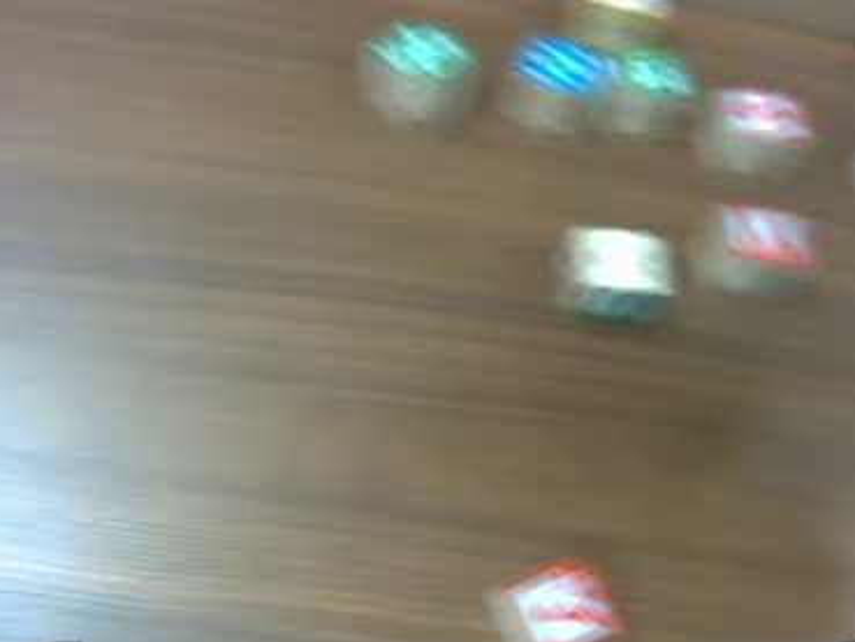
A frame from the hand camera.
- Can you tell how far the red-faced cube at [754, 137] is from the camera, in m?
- 0.392 m
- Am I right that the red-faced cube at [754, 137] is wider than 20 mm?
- yes
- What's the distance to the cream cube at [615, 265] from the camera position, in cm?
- 34.3 cm
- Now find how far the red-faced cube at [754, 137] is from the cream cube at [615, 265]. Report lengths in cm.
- 12.3 cm
